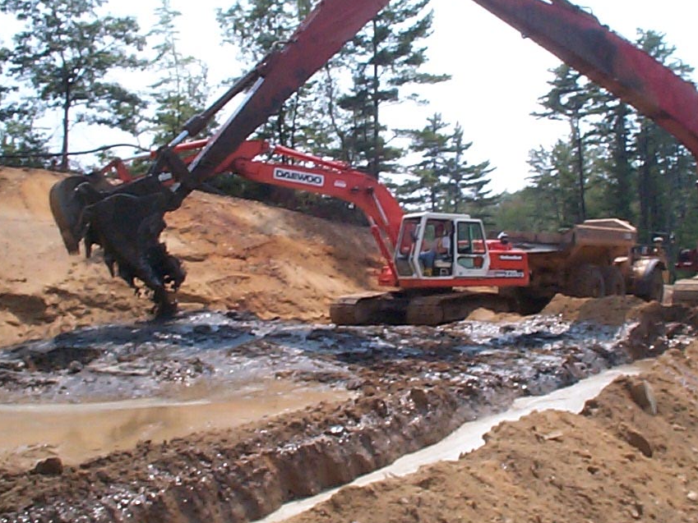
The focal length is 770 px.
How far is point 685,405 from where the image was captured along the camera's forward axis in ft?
22.5

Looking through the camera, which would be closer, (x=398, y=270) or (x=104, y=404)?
(x=104, y=404)

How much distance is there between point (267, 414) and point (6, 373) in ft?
12.3

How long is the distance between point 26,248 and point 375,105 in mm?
15771

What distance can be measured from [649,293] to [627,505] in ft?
46.4

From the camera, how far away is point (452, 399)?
718 centimetres

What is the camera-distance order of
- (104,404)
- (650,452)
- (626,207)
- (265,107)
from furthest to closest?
(626,207), (265,107), (104,404), (650,452)

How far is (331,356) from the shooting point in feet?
31.3

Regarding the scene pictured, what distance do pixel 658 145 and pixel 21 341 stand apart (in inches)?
1433

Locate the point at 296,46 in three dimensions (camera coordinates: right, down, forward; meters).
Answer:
(-0.79, -3.26, 11.74)

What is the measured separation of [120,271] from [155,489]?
8.02m

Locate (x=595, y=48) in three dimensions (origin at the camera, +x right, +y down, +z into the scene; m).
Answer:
(4.02, -3.49, 12.35)

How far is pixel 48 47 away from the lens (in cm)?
2713

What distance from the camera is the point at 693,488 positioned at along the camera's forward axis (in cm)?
532

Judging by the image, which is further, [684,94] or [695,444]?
[684,94]

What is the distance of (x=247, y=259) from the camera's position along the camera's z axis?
762 inches

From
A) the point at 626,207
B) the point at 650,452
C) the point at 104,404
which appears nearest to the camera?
the point at 650,452

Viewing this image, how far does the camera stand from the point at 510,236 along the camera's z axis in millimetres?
16284

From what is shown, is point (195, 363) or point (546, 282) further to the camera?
point (546, 282)

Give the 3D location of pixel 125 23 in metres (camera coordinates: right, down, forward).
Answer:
(-8.01, -8.57, 28.33)

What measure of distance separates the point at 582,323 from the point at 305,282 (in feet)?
29.3

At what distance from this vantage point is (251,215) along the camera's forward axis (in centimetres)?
2207

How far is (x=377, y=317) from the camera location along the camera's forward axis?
1395 centimetres
